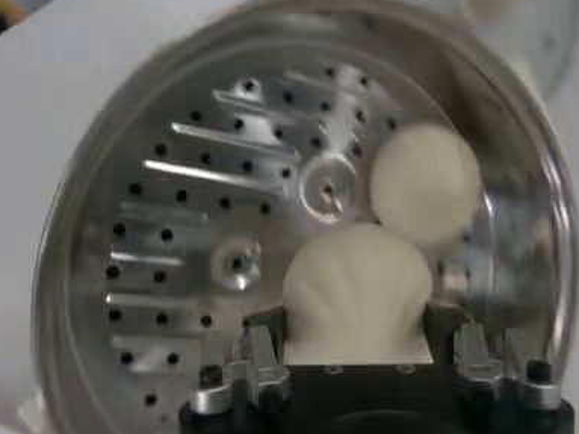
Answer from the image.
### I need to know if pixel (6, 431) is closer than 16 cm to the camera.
no

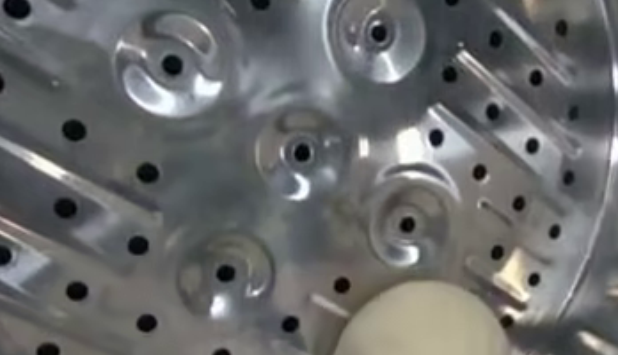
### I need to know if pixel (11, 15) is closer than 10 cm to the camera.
no

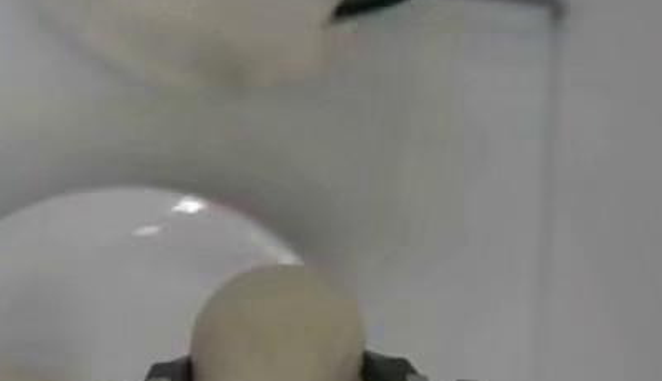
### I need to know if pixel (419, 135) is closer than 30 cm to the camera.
no

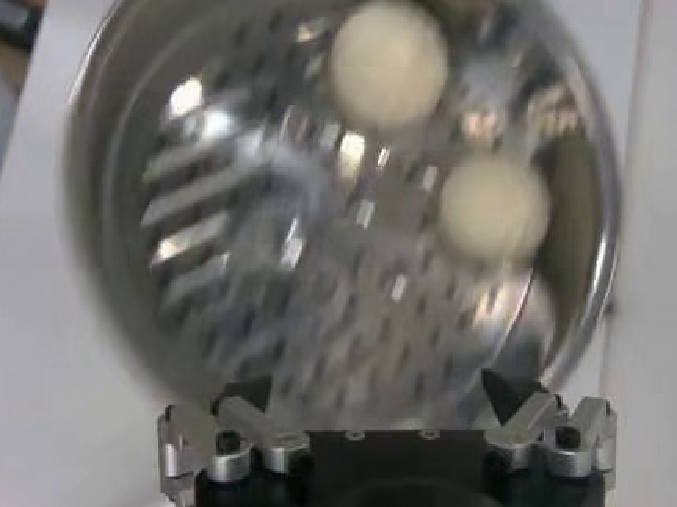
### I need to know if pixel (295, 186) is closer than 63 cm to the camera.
yes

